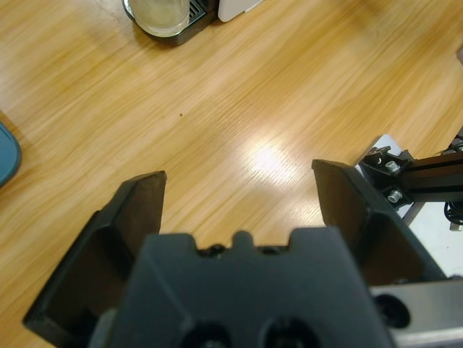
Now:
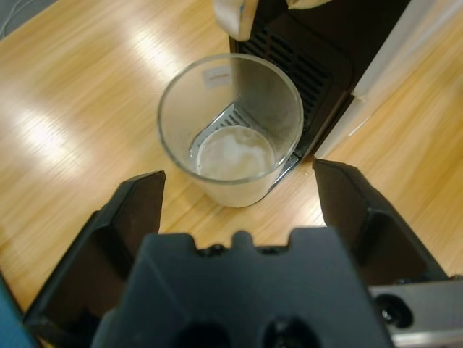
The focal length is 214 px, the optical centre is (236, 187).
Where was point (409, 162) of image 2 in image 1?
[282, 37]
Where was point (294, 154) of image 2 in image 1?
[202, 9]
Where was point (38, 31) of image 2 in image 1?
out of view
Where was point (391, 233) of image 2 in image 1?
on the gripper
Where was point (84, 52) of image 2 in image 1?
out of view
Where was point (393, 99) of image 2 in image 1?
out of view
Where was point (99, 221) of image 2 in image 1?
on the gripper
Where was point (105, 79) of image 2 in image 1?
out of view
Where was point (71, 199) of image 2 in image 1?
[25, 30]
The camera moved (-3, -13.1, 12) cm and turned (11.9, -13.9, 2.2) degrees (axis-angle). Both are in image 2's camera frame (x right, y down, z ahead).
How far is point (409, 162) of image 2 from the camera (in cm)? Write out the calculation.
Match in image 1: (282, 37)
Lens distortion: small
Corrected for the turn = (282, 37) rotated by (-11.9, 13.9, -2.2) degrees = (326, 85)
Disparity in x = 326 − 409 = -83 px
Pixels from centre = 326 − 236 = 90 px
Depth = (focal length × move right − pixels from centre × move ahead) / disparity = (214 × (-3) − 90 × 12) / (-83) = (-642 − 1080) / (-83) = -1722 / (-83) = 20.7 cm
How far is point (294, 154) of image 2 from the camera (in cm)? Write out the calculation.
Match in image 1: (202, 9)
Lens distortion: small
Corrected for the turn = (202, 9) rotated by (-11.9, 13.9, -2.2) degrees = (250, 76)
Disparity in y = 76 − 154 = -78 px
Pixels from centre = 76 − 187 = -111 px
Depth = (focal length × move down − pixels from centre × move ahead) / disparity = (214 × (-13.1) − (-111) × 12) / (-78) = (-2803.4 − (-1332)) / (-78) = -1471.4 / (-78) = 18.9 cm
